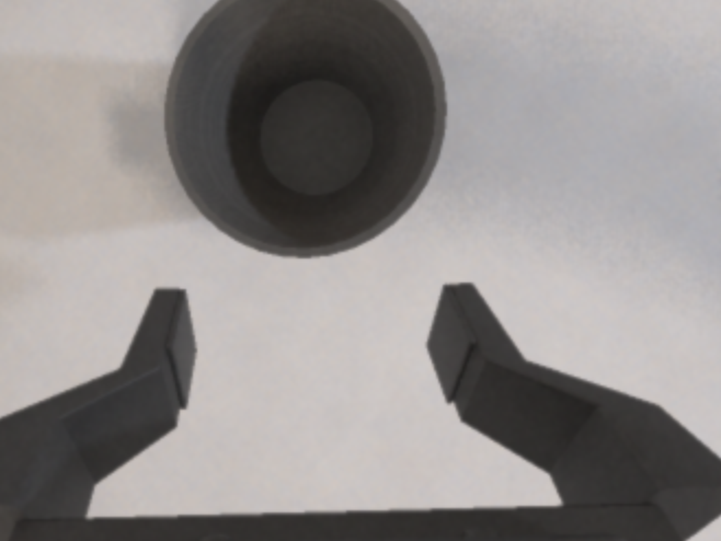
the cup at [305, 112] observed depth = 19.0 cm
the point at [198, 463] observed depth = 23.2 cm
the point at [426, 169] observed depth = 12.6 cm
